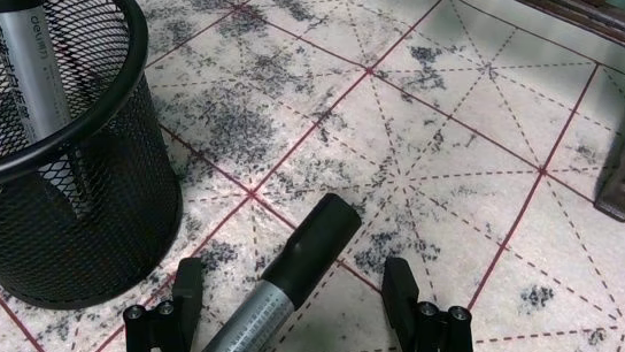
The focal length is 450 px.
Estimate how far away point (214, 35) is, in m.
0.271
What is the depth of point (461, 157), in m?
0.217
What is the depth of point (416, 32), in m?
0.273
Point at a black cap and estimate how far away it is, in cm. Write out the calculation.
Position in the image: (316, 243)
Endpoints: (281, 289), (346, 203)
Size in pixels = √((346 - 281)² + (289 - 203)²) = 108 px
Physical size ≈ 4.4 cm
Distance = focal length · physical size / size in pixels = 450 · 4.4 / 108 = 18.3 cm
